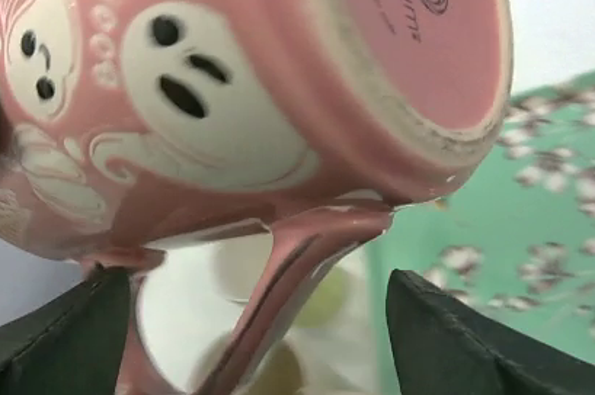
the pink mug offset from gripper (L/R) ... 0.9 centimeters to the left.
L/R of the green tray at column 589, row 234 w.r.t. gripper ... Right.
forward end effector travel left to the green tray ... 18.6 centimeters.
